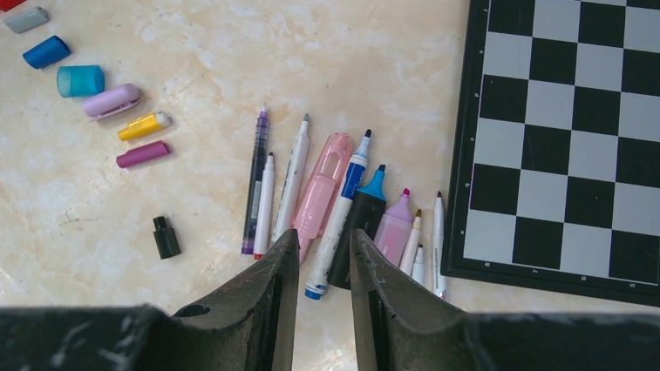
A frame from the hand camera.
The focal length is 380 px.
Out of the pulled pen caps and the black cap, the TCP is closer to the black cap.
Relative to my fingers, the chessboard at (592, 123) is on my right.
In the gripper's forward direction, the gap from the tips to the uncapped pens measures 10.7 cm.
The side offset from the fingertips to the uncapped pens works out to 0.5 cm left.
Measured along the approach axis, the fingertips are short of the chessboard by 14.1 cm.
